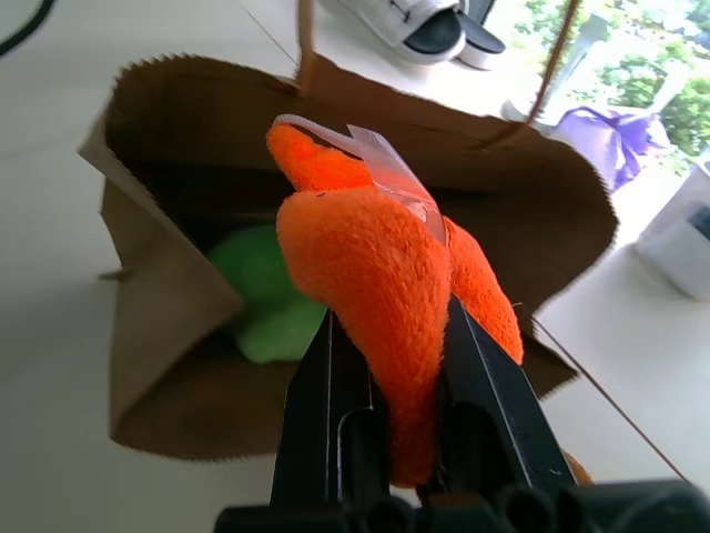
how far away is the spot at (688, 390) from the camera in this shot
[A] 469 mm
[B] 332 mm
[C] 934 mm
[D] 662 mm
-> B
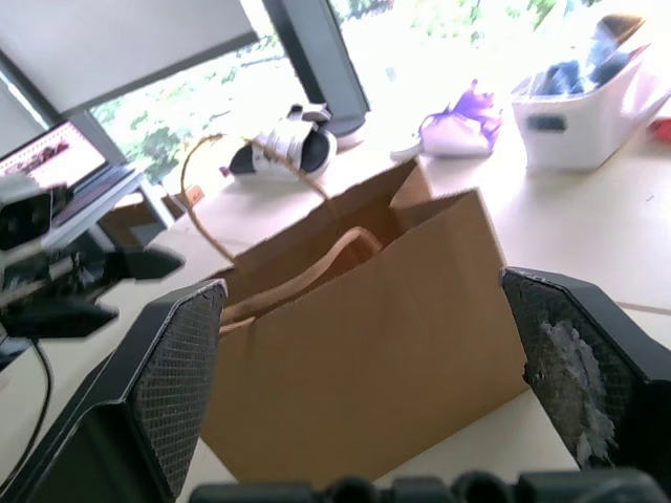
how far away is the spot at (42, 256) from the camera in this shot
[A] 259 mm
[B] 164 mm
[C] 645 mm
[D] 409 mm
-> A
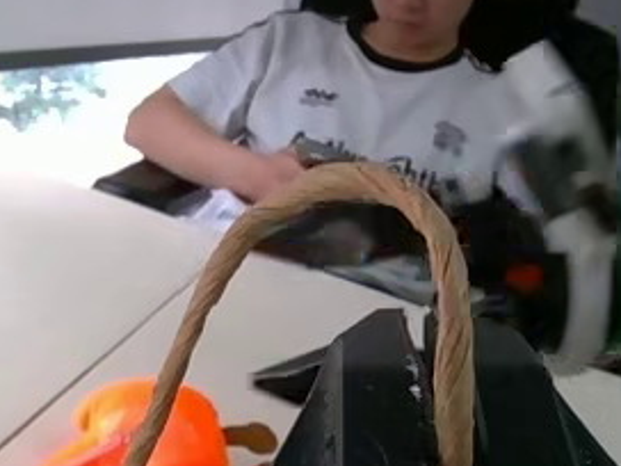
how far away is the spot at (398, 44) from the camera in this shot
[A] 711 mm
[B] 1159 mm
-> B
